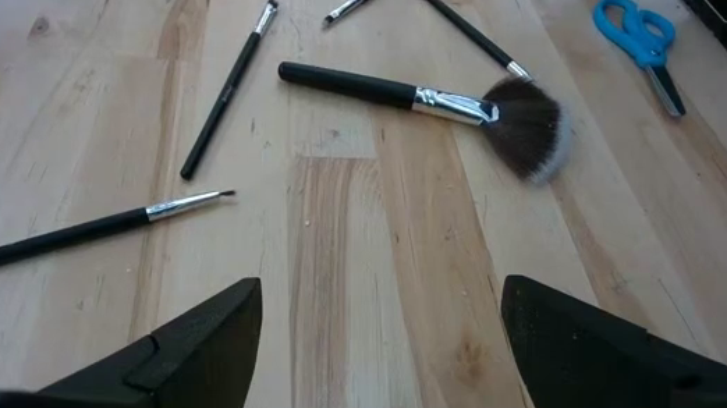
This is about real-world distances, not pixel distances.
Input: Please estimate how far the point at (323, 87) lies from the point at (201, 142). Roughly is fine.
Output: Approx. 70 mm.
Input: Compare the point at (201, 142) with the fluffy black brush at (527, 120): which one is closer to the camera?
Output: The point at (201, 142).
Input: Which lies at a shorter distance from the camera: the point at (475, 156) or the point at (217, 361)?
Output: The point at (217, 361).
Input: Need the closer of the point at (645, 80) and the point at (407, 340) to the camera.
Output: The point at (407, 340).
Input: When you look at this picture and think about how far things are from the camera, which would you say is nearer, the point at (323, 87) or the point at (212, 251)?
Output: The point at (212, 251).
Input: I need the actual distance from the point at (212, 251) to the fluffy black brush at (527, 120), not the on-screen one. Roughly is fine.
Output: Approx. 161 mm.
